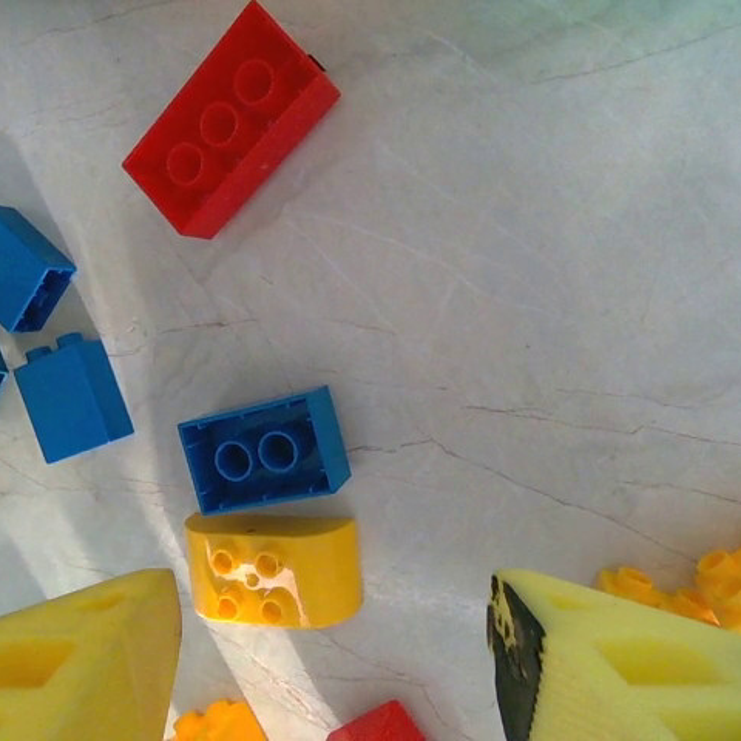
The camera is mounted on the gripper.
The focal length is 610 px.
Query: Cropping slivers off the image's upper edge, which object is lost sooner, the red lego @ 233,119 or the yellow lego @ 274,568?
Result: The red lego.
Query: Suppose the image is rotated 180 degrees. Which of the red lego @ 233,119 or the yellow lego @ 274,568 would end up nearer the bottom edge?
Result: The red lego.
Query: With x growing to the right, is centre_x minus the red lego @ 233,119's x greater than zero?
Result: Yes.
